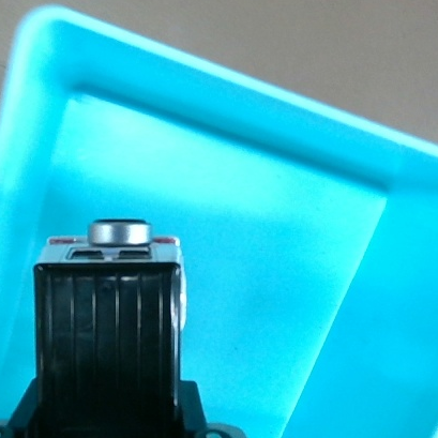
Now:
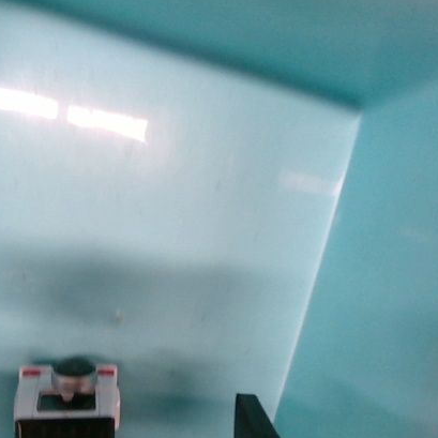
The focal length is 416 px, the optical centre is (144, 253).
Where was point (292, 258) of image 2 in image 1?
[314, 308]
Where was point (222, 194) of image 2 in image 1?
[262, 257]
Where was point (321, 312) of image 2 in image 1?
[332, 354]
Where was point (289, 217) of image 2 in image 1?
[315, 277]
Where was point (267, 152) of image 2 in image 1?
[303, 225]
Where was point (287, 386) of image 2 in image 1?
[298, 405]
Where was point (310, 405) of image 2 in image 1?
[314, 425]
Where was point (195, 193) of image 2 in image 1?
[240, 255]
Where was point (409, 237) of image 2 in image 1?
[408, 317]
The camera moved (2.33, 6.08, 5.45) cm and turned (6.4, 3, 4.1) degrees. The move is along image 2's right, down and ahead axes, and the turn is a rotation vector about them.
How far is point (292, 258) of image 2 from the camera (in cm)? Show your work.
Match in image 1: (314, 308)
Lens distortion: small
Without the rotation = (314, 308) rotated by (-6.4, -3, -4.1) degrees = (297, 343)
Disparity in y = 343 - 258 = 85 px
Pixels from centre = 343 - 253 = 90 px
Depth = (focal length * move down - pixels from centre * move ahead) / disparity = (416 * 6.08 - 90 * 5.45) / 85 = (2529.28 - 490.5) / 85 = 2038.78 / 85 = 24.0 cm
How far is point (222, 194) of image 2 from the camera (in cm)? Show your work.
Match in image 1: (262, 257)
Lens distortion: small
Without the rotation = (262, 257) rotated by (-6.4, -3, -4.1) degrees = (241, 296)
Disparity in y = 296 - 194 = 102 px
Pixels from centre = 296 - 253 = 43 px
Depth = (focal length * move down - pixels from centre * move ahead) / disparity = (416 * 6.08 - 43 * 5.45) / 102 = (2529.28 - 234.35) / 102 = 2294.93 / 102 = 22.5 cm
